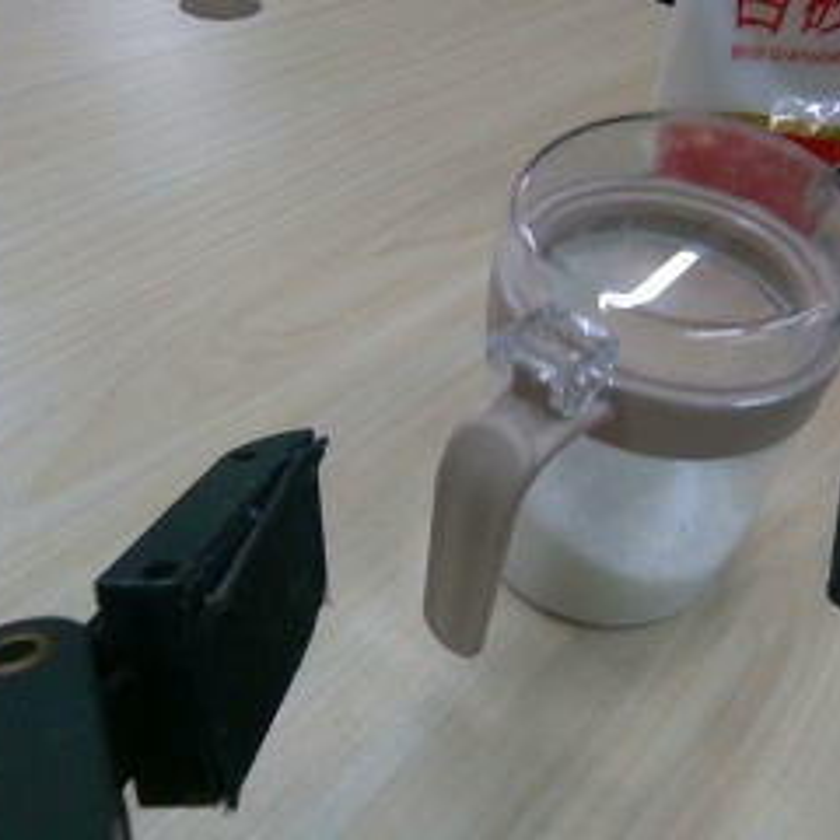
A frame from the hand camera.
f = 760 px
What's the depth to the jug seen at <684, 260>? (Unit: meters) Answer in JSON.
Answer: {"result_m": 0.184}
